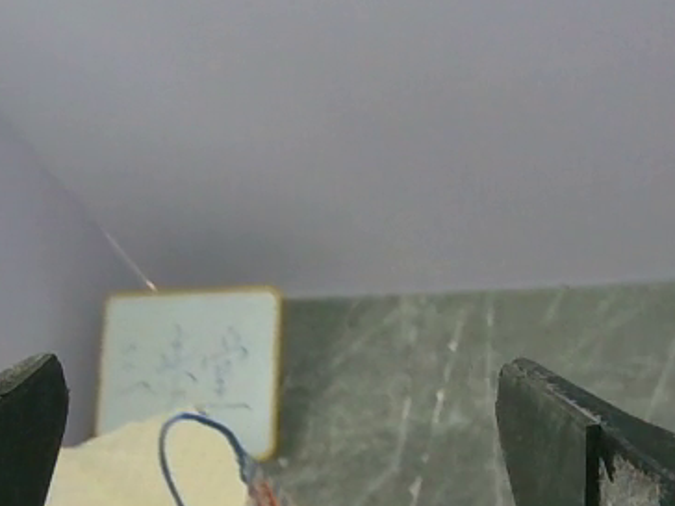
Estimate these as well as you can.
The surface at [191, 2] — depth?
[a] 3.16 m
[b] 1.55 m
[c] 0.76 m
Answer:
[c]
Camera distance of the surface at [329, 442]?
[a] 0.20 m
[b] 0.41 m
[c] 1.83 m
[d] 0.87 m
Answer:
[d]
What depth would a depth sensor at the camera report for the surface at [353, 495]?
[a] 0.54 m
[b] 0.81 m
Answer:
[b]
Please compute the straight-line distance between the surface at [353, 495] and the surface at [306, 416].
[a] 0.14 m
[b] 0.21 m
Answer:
[a]
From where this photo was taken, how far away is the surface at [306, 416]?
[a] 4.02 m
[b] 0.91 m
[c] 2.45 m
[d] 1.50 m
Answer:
[b]
